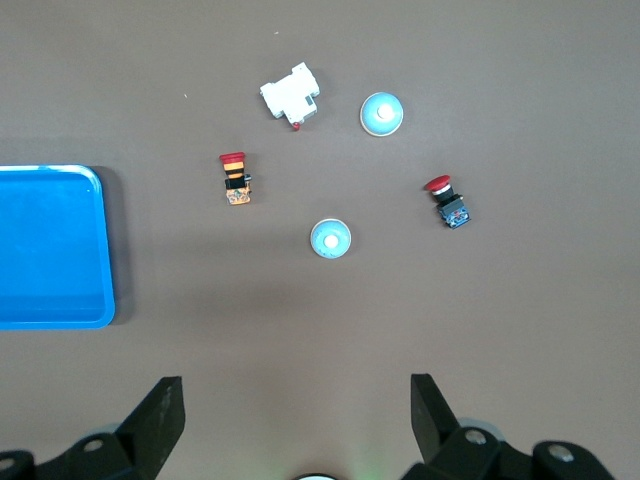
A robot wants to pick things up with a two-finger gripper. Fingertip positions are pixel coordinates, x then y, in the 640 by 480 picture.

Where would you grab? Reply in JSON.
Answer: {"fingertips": [[268, 114], [322, 88]]}

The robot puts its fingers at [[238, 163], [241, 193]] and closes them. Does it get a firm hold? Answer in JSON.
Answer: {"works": false, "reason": "too_narrow"}

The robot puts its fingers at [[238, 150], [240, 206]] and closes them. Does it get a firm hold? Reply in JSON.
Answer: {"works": true}

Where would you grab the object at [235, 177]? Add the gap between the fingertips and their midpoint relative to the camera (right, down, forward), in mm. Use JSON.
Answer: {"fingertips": [[221, 181], [257, 175]], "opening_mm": 58, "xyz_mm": [-128, -98, 601]}

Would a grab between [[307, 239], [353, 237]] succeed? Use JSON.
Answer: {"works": true}

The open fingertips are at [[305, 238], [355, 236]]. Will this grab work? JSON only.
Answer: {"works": true}

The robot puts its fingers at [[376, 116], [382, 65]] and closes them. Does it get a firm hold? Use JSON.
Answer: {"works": false, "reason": "finger_hits_object"}

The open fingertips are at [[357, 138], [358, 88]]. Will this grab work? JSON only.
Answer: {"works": false, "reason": "slips"}

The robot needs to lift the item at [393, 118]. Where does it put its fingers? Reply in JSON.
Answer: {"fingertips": [[360, 97], [400, 135]]}

